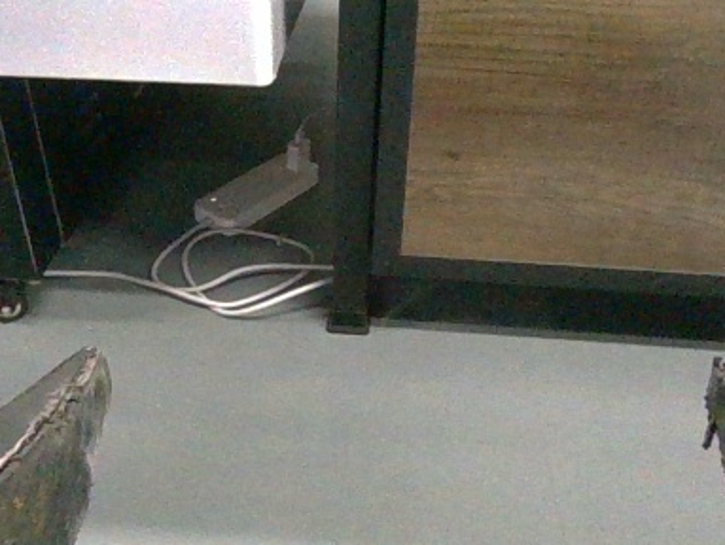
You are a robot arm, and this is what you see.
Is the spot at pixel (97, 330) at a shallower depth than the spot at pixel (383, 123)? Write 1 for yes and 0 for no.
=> 0
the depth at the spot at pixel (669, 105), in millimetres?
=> The depth of the spot at pixel (669, 105) is 695 mm.
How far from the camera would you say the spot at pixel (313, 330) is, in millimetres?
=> Looking through the camera, the spot at pixel (313, 330) is about 922 mm away.
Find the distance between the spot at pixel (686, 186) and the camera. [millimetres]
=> From the viewpoint of this photo, the spot at pixel (686, 186) is 747 mm away.
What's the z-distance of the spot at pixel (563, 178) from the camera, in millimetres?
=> The distance from the camera to the spot at pixel (563, 178) is 745 mm.
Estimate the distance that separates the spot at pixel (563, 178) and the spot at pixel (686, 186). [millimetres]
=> From the spot at pixel (563, 178) to the spot at pixel (686, 186) it is 121 mm.
